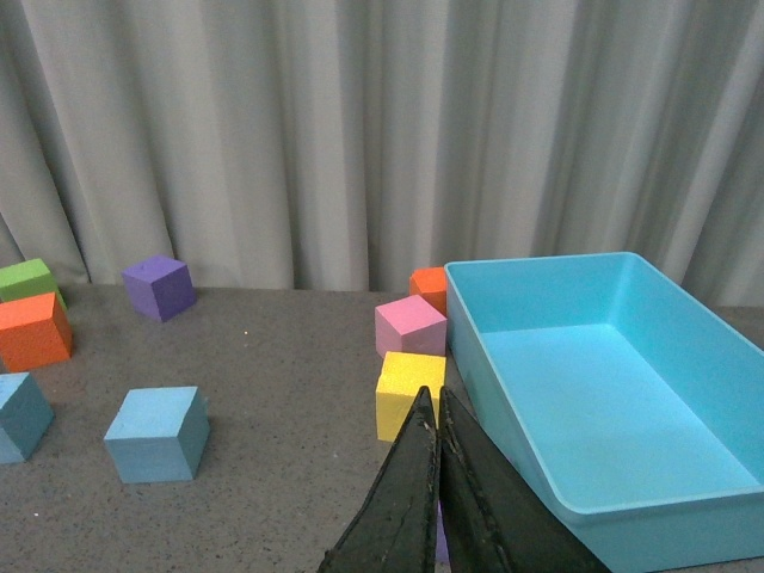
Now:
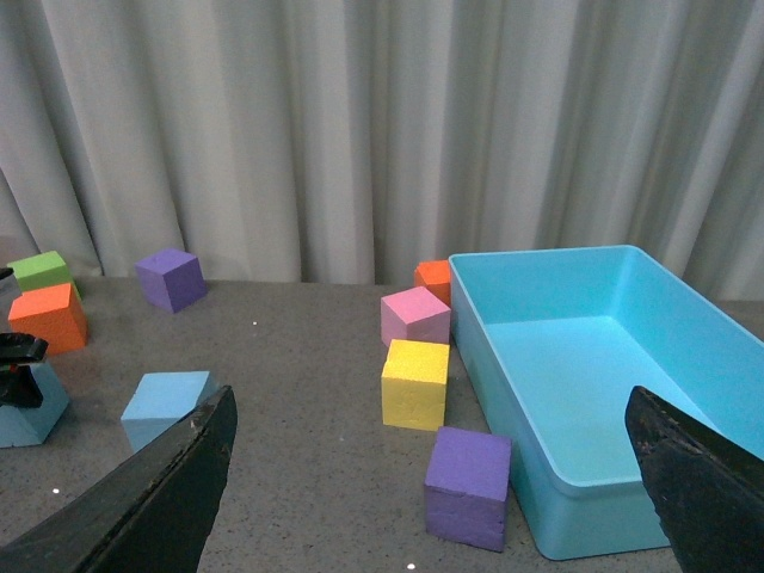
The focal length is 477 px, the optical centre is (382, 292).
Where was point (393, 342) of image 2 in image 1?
[388, 354]
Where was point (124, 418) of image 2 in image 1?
[108, 438]
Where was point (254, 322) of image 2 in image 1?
[245, 332]
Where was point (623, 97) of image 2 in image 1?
[622, 100]
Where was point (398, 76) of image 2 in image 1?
[392, 79]
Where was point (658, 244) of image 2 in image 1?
[658, 248]
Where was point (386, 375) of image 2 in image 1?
[380, 390]
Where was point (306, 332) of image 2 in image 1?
[298, 341]
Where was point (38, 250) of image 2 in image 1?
[22, 256]
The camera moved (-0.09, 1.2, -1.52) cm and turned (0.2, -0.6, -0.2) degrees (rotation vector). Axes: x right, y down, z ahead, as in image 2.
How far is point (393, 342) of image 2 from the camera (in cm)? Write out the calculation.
In image 1: (388, 354)
Lens distortion: small
Without the rotation = (388, 354) rotated by (-0.2, 0.6, 0.2) degrees = (393, 356)
Parallax in y = 356 - 342 = 14 px
Pixels from centre = 356 - 292 = 64 px
Depth = (focal length * move down - pixels from centre * move ahead) / parallax = (477 * 1.2 - 64 * (-1.52)) / 14 = (572.4 - (-97.28)) / 14 = 669.68 / 14 = 47.8 cm
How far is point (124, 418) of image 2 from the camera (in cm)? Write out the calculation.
In image 1: (108, 438)
Lens distortion: small
Without the rotation = (108, 438) rotated by (-0.2, 0.6, 0.2) degrees = (114, 438)
Parallax in y = 438 - 418 = 20 px
Pixels from centre = 438 - 292 = 146 px
Depth = (focal length * move down - pixels from centre * move ahead) / parallax = (477 * 1.2 - 146 * (-1.52)) / 20 = (572.4 - (-221.92)) / 20 = 794.32 / 20 = 39.7 cm
